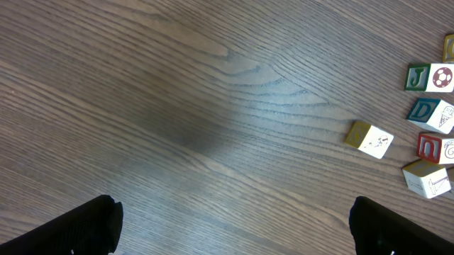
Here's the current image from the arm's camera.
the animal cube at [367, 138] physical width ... 2.9 cm
